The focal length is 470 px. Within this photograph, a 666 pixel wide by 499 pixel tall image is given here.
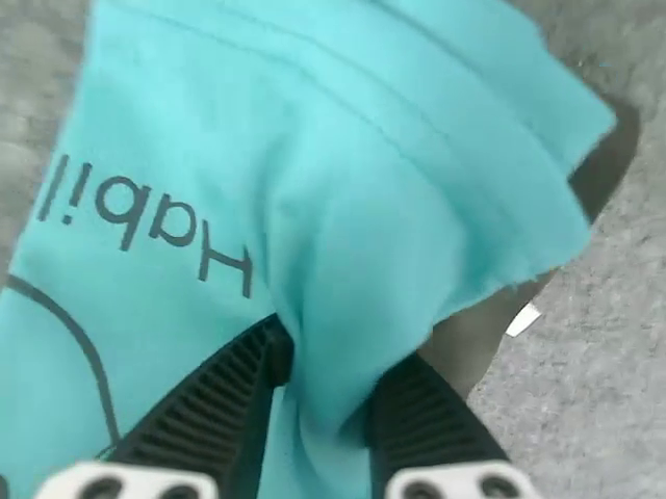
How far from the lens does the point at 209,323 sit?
0.14 m

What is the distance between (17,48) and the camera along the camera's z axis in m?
0.15

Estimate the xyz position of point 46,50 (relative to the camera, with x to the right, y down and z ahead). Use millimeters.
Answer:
(-94, -64, 149)

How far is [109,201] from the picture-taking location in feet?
0.42

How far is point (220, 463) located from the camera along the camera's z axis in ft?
0.27

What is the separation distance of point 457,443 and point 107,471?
0.191 feet

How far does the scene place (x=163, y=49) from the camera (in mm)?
125

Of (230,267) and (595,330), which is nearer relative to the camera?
(230,267)

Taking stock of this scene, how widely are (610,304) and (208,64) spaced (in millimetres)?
186

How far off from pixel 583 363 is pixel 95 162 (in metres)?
0.21

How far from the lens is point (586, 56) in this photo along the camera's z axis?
17.2 centimetres

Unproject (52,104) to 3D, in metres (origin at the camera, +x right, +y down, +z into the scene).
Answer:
(-0.095, -0.048, 0.154)

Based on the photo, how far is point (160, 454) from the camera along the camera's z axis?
79mm

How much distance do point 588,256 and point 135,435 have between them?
0.596 ft

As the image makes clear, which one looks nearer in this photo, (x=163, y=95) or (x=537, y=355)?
(x=163, y=95)

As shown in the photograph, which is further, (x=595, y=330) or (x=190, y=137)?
(x=595, y=330)

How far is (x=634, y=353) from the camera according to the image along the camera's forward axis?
0.21 m

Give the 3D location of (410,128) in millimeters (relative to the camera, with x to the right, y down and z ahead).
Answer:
(17, -31, 120)

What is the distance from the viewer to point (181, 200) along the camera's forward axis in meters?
0.13

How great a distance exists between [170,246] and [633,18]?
0.588 ft

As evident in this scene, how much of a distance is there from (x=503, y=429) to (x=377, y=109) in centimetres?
16.9
